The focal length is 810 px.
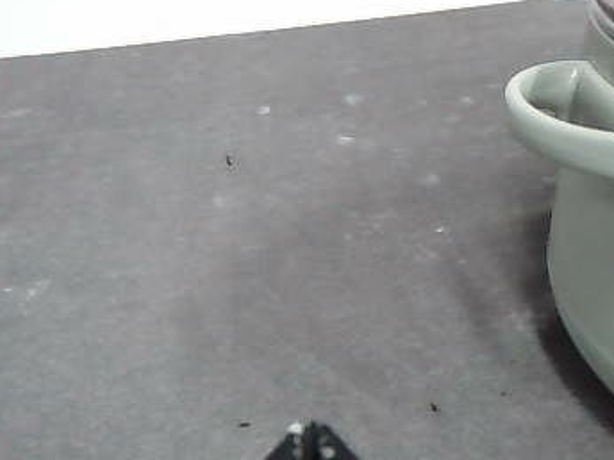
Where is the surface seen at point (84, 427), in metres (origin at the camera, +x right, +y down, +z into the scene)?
(-0.085, 0.075, 0.306)

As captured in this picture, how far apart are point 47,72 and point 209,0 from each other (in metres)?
0.16

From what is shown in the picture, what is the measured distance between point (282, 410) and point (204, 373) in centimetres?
4.2

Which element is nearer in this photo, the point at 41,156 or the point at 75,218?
the point at 75,218

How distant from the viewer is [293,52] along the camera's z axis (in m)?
0.69

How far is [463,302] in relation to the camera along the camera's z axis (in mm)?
357

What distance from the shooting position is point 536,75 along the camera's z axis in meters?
0.25

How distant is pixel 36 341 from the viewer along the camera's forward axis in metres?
0.36

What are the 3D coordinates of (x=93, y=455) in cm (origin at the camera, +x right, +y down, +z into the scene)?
(-7.8, 8.3, 29.3)

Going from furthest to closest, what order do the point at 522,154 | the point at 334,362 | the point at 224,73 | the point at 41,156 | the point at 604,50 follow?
the point at 224,73 → the point at 41,156 → the point at 522,154 → the point at 334,362 → the point at 604,50

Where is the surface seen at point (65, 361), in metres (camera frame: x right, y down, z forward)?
(-0.103, 0.056, 0.343)

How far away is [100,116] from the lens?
595 millimetres

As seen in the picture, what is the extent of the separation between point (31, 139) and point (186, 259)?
0.22m

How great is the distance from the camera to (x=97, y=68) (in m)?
0.69

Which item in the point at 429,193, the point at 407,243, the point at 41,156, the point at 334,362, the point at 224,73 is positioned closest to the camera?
the point at 334,362

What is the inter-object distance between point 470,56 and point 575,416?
16.15 inches

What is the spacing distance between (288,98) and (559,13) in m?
0.28

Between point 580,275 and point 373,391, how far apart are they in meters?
0.09

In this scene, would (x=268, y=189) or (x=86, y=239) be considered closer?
(x=86, y=239)

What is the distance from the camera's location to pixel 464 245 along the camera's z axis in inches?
15.75

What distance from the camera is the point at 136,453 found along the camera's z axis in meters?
0.29

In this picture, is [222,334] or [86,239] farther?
[86,239]

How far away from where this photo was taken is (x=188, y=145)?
1.759ft
